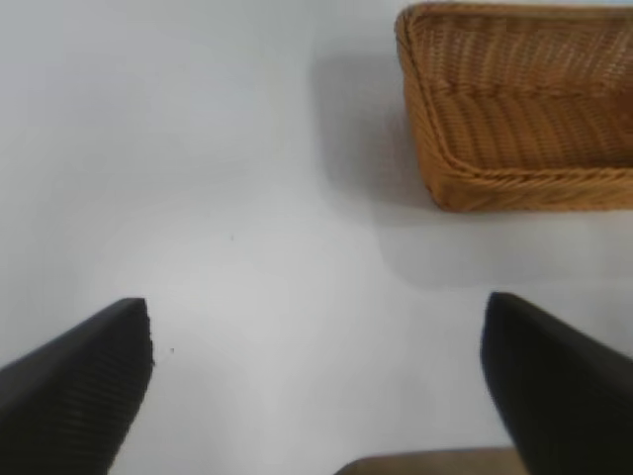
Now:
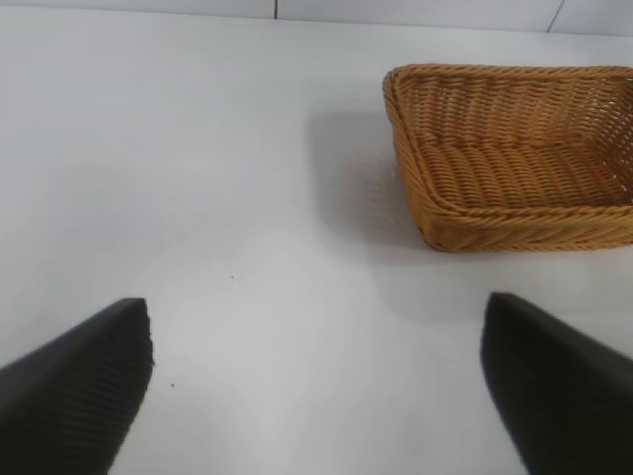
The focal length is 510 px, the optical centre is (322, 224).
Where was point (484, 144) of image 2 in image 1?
[500, 94]
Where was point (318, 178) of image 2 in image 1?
[322, 129]
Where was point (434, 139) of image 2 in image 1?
[448, 87]
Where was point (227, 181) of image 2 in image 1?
[225, 131]
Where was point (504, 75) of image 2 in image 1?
[528, 16]
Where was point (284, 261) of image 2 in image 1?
[285, 219]
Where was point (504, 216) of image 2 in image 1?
[521, 177]
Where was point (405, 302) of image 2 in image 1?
[410, 264]
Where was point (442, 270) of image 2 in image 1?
[450, 231]
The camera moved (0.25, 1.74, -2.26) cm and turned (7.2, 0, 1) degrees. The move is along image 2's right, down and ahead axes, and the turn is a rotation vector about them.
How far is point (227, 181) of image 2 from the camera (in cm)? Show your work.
Match in image 1: (225, 131)
Lens distortion: small
Corrected for the turn = (225, 131) rotated by (-7.2, 0, -1) degrees = (225, 198)
Parallax in y = 198 - 181 = 17 px
Pixels from centre = 198 - 224 = -26 px
Depth = (focal length * move down - pixels from centre * move ahead) / parallax = (510 * 1.74 - (-26) * (-2.26)) / 17 = (887.4 - 58.76) / 17 = 828.64 / 17 = 48.7 cm
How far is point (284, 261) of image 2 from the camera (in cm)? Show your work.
Match in image 1: (285, 219)
Lens distortion: small
Corrected for the turn = (285, 219) rotated by (-7.2, 0, -1) degrees = (285, 284)
Parallax in y = 284 - 261 = 23 px
Pixels from centre = 284 - 224 = 60 px
Depth = (focal length * move down - pixels from centre * move ahead) / parallax = (510 * 1.74 - 60 * (-2.26)) / 23 = (887.4 - (-135.6)) / 23 = 1023 / 23 = 44.5 cm
